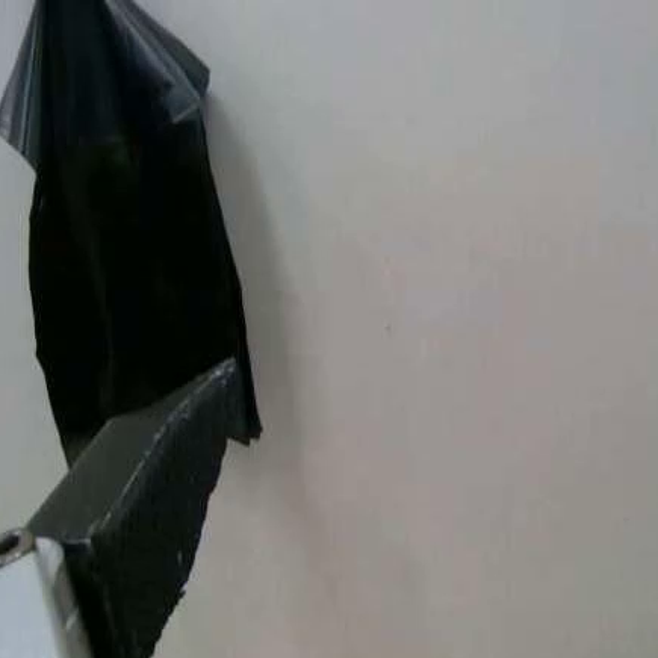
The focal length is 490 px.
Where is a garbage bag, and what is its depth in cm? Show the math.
Position in the image: (138, 309)
Edges: (30, 238), (219, 209)
Size in pixels = √((219 - 30)² + (238 - 209)²) = 191 px
True size ≈ 16.9 cm
Depth = focal length · true size / size in pixels = 490 · 16.9 / 191 = 43.4 cm
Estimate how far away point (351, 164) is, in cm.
47.9
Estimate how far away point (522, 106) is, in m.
0.454
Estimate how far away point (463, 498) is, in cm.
55.6
